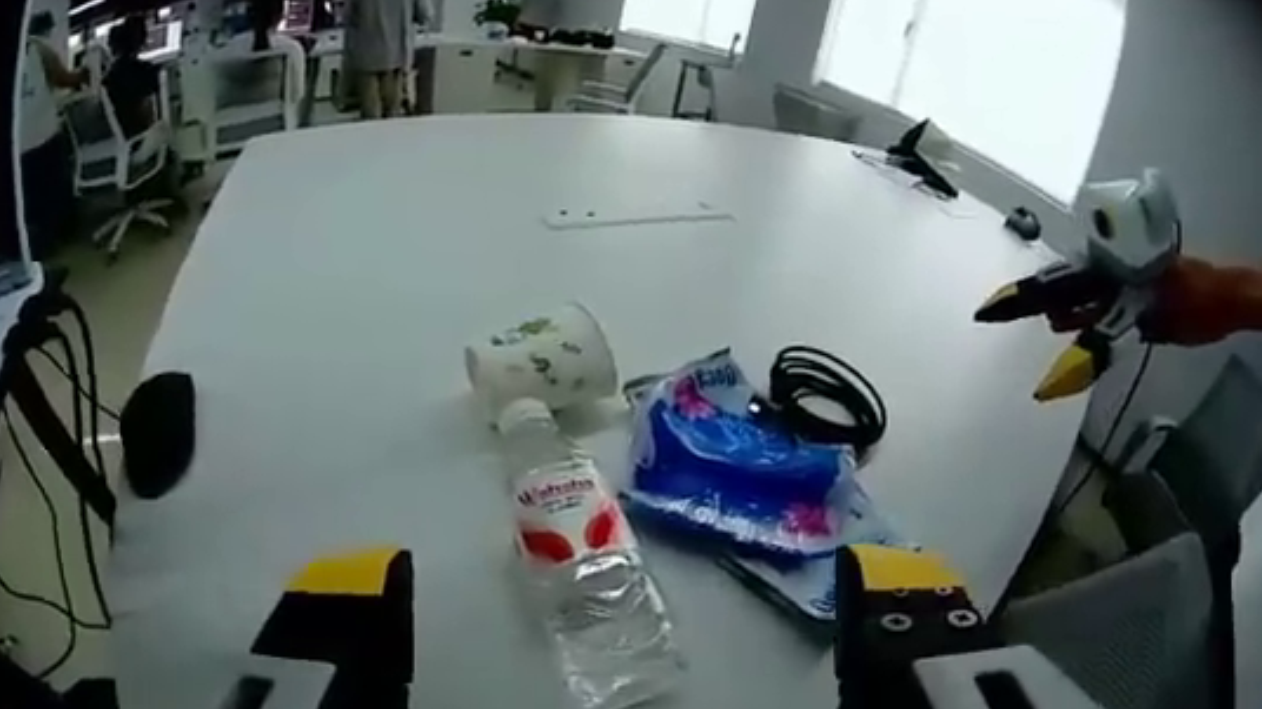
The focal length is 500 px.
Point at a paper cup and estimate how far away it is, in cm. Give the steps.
Location: (554, 359)
Edge pixels: (476, 391), (606, 342)
Size in the image = sqrt((606 - 476)^2 + (391 - 342)^2) = 139 px
Actual size: about 8.7 cm
Distance from the camera = focal length * actual size / size in the image = 500 * 8.7 / 139 = 31.3 cm
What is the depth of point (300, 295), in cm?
38.7
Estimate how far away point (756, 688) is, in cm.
20.1
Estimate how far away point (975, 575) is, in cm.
26.4
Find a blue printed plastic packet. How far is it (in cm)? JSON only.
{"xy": [721, 472], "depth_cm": 27.9}
